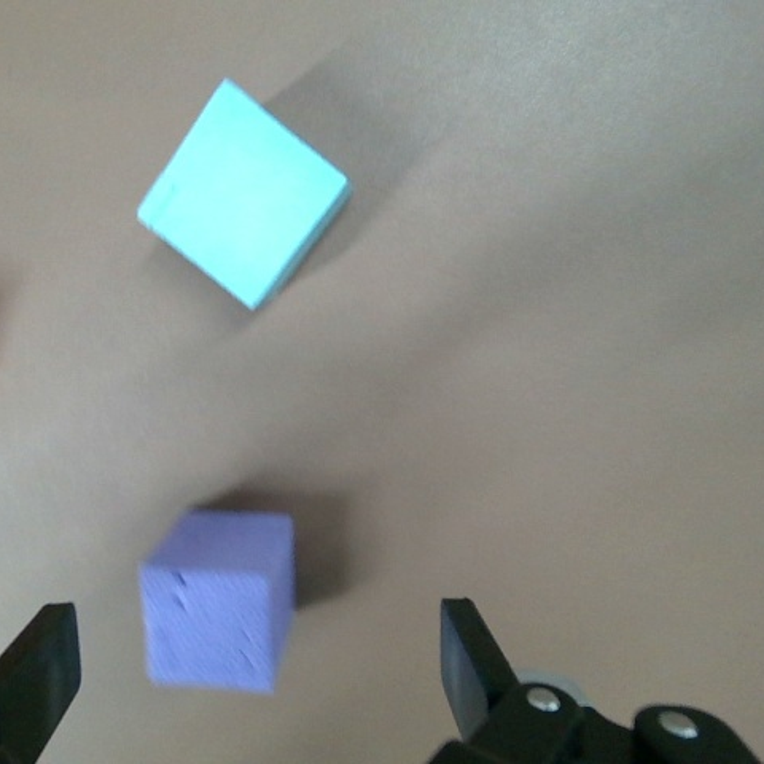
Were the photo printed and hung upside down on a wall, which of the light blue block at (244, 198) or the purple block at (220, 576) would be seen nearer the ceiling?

The purple block

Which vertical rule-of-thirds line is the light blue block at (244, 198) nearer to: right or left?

Left

